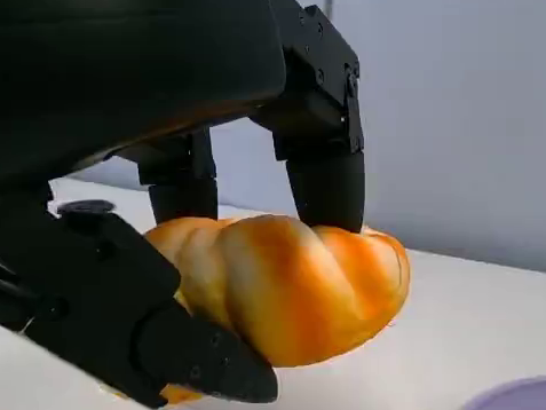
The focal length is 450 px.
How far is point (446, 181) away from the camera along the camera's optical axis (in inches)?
15.82

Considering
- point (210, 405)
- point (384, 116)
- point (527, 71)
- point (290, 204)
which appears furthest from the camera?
point (290, 204)

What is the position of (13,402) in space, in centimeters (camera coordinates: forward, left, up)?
(21.0, 12.0, -9.2)

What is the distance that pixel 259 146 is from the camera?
45.9 cm

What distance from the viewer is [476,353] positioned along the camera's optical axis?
26.1 cm

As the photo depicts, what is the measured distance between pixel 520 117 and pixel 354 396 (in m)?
0.274

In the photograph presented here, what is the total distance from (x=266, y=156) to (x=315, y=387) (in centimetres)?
27.4

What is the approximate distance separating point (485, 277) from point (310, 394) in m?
0.208

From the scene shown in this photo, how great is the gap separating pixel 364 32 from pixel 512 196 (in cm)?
19.3

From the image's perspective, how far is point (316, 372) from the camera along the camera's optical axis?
23.9cm

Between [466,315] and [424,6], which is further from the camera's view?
[424,6]

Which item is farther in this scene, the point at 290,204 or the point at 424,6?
the point at 290,204

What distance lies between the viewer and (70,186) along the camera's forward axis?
0.560 metres

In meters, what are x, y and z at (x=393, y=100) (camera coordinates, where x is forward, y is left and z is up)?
(0.398, -0.107, 0.093)

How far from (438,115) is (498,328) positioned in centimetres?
18.8

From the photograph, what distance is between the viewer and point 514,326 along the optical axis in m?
0.290

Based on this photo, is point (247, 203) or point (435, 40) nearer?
point (435, 40)

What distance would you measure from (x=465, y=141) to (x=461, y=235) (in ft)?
0.287

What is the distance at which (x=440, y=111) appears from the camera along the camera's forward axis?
0.386 m

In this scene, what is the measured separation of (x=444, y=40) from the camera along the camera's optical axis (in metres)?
0.367

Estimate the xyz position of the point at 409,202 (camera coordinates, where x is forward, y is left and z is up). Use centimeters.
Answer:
(42.1, -12.8, 0.3)

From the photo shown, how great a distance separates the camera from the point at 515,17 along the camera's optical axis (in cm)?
34.2

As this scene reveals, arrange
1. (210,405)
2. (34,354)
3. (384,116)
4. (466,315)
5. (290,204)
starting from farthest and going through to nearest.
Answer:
1. (290,204)
2. (384,116)
3. (466,315)
4. (34,354)
5. (210,405)
